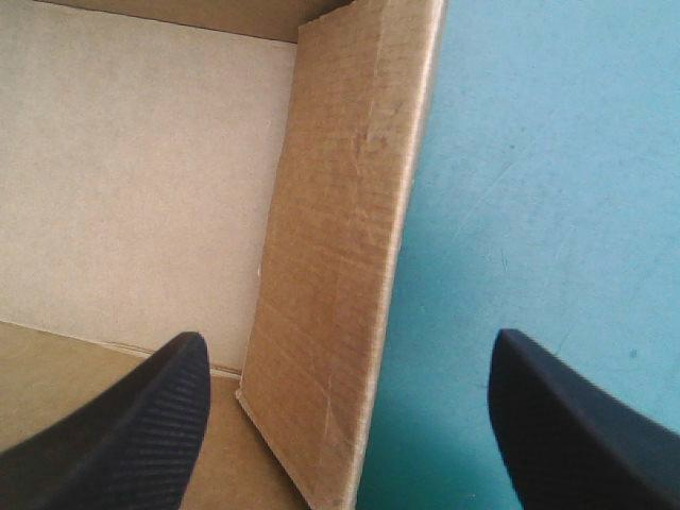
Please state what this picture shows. The picture shows part of an open, empty-looking brown cardboard box resting on a blue surface, with two dark gripper fingers at the lower edge.
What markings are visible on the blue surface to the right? Faint scuffs and small specks
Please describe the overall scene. An open brown cardboard box occupies the left side of the view, and no items are visible in the part of its interior that can be seen. A blue surface with light wear fills the right side. Two dark, rounded gripper fingers extend into view from the bottom, one over the box and the other over the blue surface.
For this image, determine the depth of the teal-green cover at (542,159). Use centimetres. 25.5 centimeters
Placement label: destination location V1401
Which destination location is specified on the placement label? V1401
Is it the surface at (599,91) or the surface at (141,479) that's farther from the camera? The surface at (599,91)
